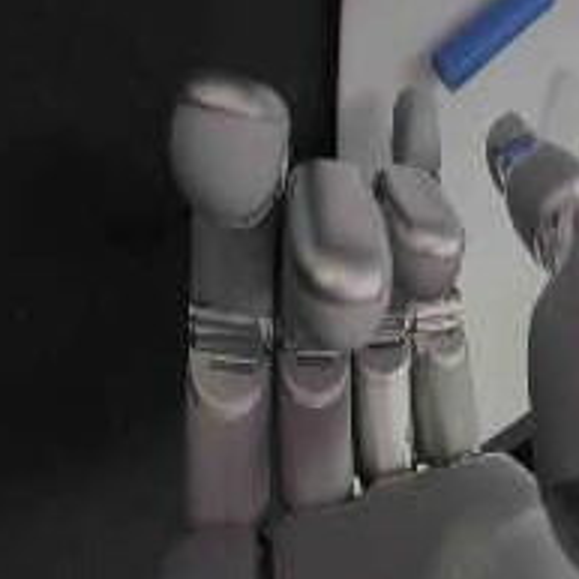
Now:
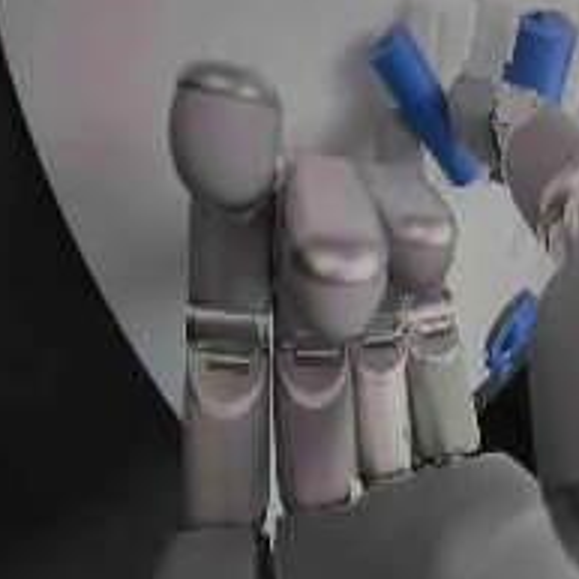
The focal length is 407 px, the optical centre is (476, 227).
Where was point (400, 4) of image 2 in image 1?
[558, 70]
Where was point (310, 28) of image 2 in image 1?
[508, 75]
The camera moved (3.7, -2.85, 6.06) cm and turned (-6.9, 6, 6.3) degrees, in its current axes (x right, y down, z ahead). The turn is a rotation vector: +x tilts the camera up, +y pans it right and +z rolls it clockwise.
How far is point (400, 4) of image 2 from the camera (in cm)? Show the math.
Same point in image 1: (558, 70)
Lens distortion: too large to triangulate
Estimated depth ≈ 12.3 cm
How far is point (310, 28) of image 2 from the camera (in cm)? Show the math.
Same point in image 1: (508, 75)
Lens distortion: too large to triangulate
Estimated depth ≈ 10.6 cm
